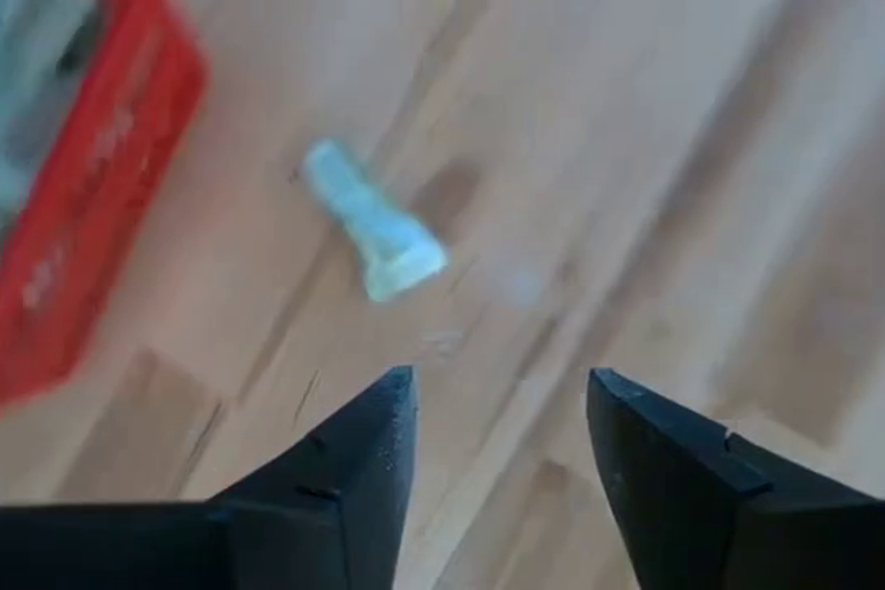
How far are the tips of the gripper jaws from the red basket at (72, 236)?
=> Straight-line range from the fingertips to the red basket: 13.9 centimeters.
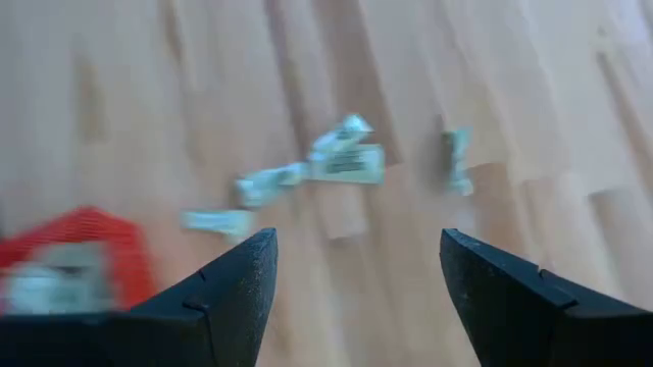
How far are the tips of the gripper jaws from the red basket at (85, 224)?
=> Straight-line range from the fingertips to the red basket: 26.7 centimeters.
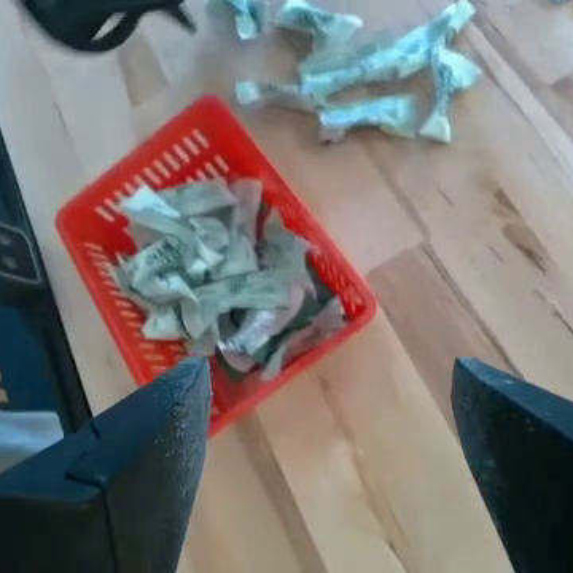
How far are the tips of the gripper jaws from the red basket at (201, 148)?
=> Straight-line range from the fingertips to the red basket: 21.9 centimeters.
